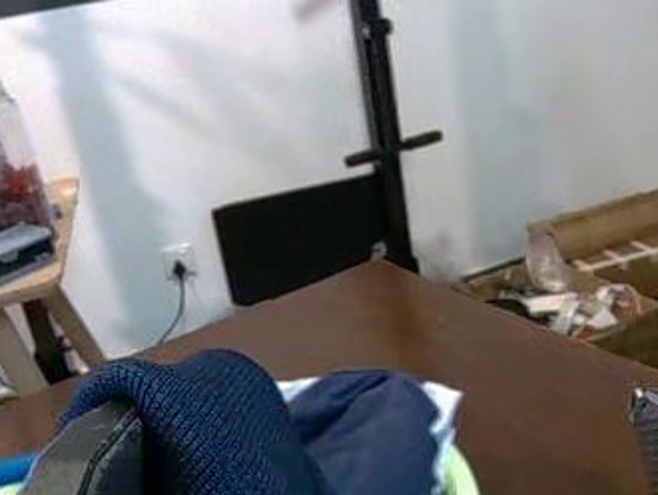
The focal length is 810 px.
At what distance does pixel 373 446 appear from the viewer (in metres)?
0.443

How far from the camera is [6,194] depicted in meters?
1.227

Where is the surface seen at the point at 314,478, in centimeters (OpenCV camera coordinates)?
(-0.2, 3.5, 12.0)

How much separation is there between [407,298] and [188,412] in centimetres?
77.9

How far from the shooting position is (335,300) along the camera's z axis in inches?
35.73

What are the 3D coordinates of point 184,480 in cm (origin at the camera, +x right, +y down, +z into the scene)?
(-1.7, 2.7, 9.2)

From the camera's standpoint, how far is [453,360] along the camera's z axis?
0.721 meters

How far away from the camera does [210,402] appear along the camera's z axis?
100 millimetres

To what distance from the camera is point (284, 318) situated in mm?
889

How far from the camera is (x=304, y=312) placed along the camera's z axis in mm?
890

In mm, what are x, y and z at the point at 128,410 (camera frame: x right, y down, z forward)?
(-24, 19, 95)

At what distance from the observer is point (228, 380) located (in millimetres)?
109

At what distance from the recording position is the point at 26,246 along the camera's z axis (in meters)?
1.149
